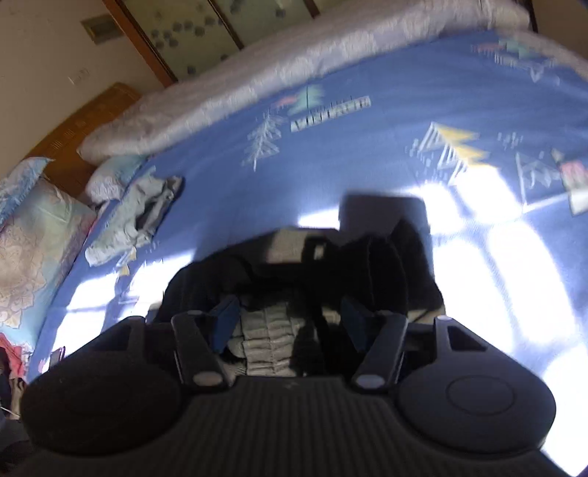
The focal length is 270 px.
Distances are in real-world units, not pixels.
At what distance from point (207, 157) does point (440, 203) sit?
547 mm

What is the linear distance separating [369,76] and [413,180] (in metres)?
0.394

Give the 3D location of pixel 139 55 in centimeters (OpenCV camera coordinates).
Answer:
(-124.5, -151.3, 167.9)

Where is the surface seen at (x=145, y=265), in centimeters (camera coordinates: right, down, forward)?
(-25.3, 5.3, 44.2)

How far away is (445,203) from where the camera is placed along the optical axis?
242mm

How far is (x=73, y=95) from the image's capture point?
3.737 feet

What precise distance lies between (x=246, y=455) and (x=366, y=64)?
768mm

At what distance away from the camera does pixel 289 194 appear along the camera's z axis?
0.375 metres

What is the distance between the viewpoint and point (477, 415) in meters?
0.037

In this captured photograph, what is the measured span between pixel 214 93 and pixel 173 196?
21.61 inches

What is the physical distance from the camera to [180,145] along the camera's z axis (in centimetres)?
84.8

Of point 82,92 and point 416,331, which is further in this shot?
point 82,92

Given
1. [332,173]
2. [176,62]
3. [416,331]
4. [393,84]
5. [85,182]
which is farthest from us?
[176,62]

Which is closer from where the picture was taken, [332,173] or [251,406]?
[251,406]

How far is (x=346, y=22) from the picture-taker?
72.1 cm

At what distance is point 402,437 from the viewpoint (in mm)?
37

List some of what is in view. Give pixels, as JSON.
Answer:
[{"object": "waistband", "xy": [272, 330]}]

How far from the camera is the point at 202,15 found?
4.980ft
